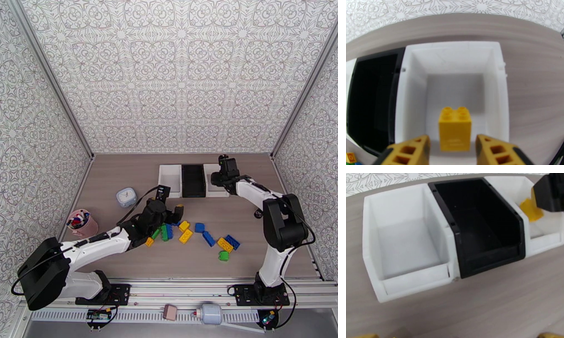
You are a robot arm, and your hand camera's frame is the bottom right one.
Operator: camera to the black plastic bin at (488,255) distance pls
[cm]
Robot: 25.6 centimetres.
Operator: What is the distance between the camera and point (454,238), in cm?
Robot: 23.3 centimetres.
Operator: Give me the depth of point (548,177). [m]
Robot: 0.215 metres.
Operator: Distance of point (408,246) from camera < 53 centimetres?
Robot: Yep.
